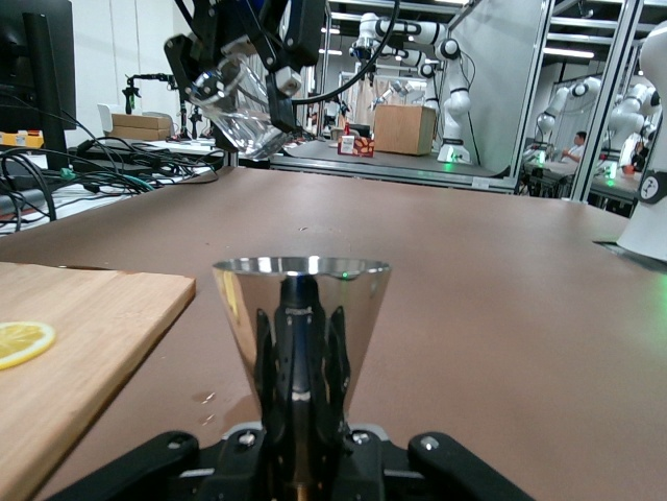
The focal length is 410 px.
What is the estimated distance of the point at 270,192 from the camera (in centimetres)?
99.3

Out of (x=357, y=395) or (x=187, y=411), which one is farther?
(x=357, y=395)

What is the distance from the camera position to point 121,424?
0.232 m

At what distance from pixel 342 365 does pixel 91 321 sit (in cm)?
27.7

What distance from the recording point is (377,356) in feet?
1.076

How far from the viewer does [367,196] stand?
41.48 inches

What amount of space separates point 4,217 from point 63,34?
66.5 cm

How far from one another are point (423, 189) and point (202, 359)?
1114 millimetres

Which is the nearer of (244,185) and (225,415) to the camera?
(225,415)

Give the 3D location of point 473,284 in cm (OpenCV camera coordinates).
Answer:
(17.1, 3.7, 50.6)

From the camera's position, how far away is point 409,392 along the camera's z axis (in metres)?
0.285

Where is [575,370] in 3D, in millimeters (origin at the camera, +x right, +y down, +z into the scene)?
(199, 96, 335)

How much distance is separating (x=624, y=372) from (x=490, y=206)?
32.21 inches

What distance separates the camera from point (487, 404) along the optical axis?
0.282 metres

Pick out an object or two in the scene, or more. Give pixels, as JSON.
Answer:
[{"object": "tilted beaker", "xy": [238, 98]}]

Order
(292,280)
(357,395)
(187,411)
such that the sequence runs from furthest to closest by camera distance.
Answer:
(357,395), (187,411), (292,280)

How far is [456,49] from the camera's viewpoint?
2295 mm

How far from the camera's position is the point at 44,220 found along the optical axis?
616 millimetres
